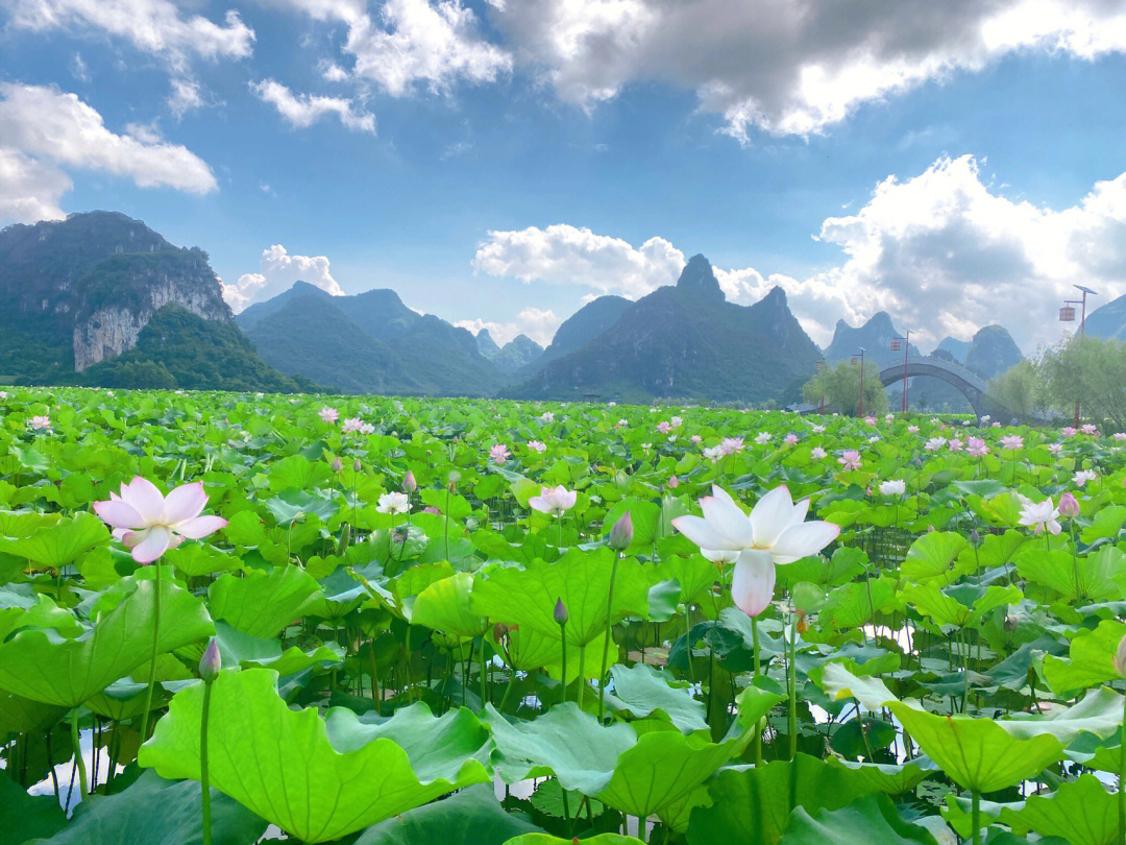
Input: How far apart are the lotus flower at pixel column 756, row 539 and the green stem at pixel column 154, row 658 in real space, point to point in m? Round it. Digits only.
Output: 1.0
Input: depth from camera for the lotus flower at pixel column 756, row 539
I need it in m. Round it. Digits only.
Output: 1.3
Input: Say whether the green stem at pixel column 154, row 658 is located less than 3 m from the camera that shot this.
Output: Yes.
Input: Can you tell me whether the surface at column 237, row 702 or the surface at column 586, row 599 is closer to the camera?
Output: surface at column 237, row 702
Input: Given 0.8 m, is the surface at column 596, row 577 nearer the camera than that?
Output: No.
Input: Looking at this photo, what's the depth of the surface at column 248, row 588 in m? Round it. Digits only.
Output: 1.7
